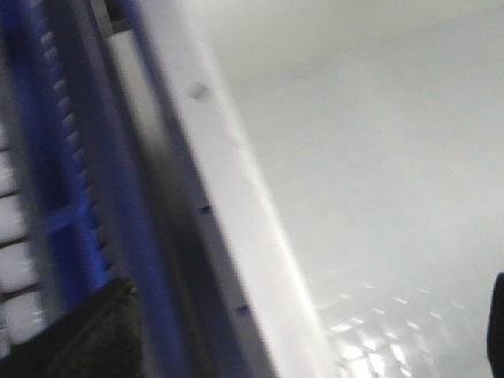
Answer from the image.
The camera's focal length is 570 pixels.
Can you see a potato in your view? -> No, there is no potato in view.
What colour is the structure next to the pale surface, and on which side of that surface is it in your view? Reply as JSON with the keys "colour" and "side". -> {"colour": "blue", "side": "left"}
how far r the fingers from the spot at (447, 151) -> It's 33.5 cm.
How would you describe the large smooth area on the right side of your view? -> It is a pale, whitish-grey surface with some bright reflections on it.
